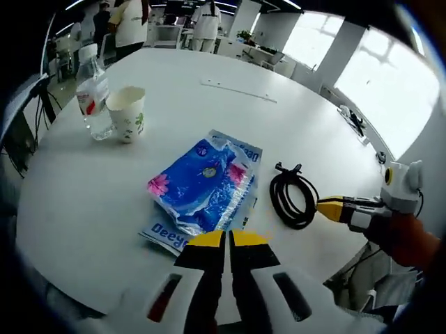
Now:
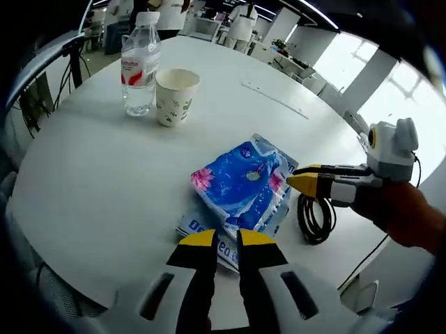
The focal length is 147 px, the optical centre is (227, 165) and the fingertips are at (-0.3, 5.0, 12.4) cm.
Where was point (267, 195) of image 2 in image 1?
[228, 188]
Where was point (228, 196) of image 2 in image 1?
[184, 196]
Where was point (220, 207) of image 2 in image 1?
[175, 208]
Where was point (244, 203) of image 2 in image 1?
[200, 200]
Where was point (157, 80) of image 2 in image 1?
[107, 105]
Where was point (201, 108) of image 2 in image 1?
[159, 117]
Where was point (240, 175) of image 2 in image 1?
[196, 173]
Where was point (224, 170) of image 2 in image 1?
[181, 172]
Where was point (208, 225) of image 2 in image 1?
[169, 226]
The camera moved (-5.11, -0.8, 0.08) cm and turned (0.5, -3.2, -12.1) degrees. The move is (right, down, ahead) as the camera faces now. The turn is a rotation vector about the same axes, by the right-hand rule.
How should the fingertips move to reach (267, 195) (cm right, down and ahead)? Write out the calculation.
Same point in image 1: (228, 188)
Lens distortion: small
Without the rotation = (228, 188) rotated by (-0.5, 3.2, 12.1) degrees = (231, 190)
Parallax in x = 231 - 267 = -36 px
Pixels from centre = 231 - 227 = 4 px
Depth = (focal length * move right - pixels from centre * move ahead) / parallax = (147 * (-5.11) - 4 * 0.08) / (-36) = (-751.17 - 0.32) / (-36) = -751.49 / (-36) = 20.9 cm
Right of the camera ~ 5.9 cm
Down from the camera ~ 4.4 cm
From the fingertips = (right, down, depth) - fingertips = (5.9, 4.4, 20.9) - (-0.3, 5.0, 12.4) = (6.2, -0.6, 8.5) cm
Would the fingertips close on that exact spot? no
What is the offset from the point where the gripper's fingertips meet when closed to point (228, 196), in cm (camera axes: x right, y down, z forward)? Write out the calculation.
Same point in image 1: (184, 196)
Lens distortion: small
Without the rotation = (184, 196) rotated by (-0.5, 3.2, 12.1) degrees = (187, 188)
Parallax in x = 187 - 228 = -41 px
Pixels from centre = 187 - 227 = -40 px
Depth = (focal length * move right - pixels from centre * move ahead) / parallax = (147 * (-5.11) - (-40) * 0.08) / (-41) = (-751.17 - (-3.2)) / (-41) = -747.97 / (-41) = 18.2 cm
Right of the camera = (x - centre x) * depth / focal length = (228 - 227) * 18.2 / 147 = 0.1 cm
Down from the camera = (y - centre y) * depth / focal length = (196 - 165) * 18.2 / 147 = 3.8 cm
From the fingertips = (right, down, depth) - fingertips = (0.1, 3.8, 18.2) - (-0.3, 5.0, 12.4) = (0.4, -1.2, 5.8) cm
Would the fingertips close on that exact spot? no
